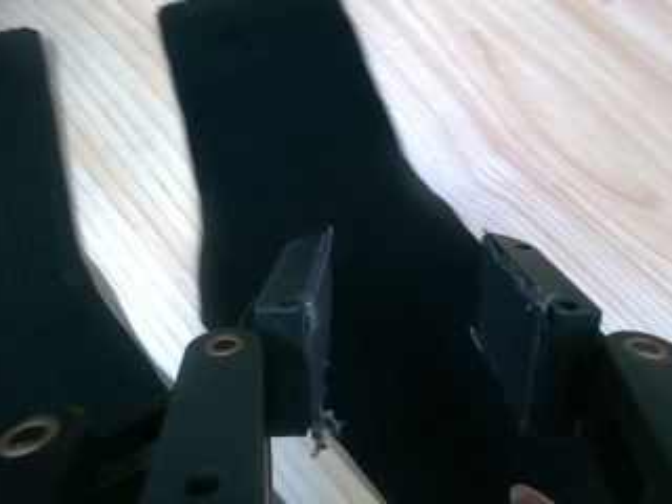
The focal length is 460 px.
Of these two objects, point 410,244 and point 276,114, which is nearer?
point 410,244

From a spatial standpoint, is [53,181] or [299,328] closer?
[299,328]

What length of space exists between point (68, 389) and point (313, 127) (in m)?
0.119

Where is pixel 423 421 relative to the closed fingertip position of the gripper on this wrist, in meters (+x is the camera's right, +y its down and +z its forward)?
(0.009, 0.038, 0.012)

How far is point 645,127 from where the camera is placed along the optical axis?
0.569ft

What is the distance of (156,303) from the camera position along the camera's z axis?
0.502ft

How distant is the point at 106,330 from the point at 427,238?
10.7cm

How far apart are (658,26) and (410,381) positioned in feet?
0.620

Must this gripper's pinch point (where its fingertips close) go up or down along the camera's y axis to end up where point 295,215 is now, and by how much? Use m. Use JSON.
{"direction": "up", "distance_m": 0.021}

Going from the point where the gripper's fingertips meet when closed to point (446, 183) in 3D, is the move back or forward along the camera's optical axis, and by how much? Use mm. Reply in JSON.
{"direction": "forward", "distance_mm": 53}

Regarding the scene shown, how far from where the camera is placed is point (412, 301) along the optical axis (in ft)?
0.458

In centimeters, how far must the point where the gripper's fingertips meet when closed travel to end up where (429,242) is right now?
4.3

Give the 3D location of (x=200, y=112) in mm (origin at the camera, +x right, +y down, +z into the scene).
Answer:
(-51, -53, 174)

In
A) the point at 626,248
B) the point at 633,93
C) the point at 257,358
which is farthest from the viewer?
the point at 633,93

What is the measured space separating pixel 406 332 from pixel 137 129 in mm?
123

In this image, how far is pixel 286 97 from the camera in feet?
0.576

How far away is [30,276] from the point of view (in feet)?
0.501

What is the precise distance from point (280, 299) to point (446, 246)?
8.7 centimetres

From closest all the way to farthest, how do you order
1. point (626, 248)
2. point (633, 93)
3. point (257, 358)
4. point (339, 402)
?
point (257, 358) < point (339, 402) < point (626, 248) < point (633, 93)

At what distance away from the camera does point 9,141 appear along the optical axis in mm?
167

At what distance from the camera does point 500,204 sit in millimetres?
162

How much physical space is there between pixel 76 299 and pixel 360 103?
120mm

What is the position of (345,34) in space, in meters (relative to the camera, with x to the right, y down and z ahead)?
(0.004, -0.088, 0.185)

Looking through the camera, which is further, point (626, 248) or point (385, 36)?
point (385, 36)

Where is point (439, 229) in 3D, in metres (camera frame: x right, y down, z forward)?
(0.036, -0.008, 0.155)

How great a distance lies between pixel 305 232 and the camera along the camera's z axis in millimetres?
157

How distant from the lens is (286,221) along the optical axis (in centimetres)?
16.0
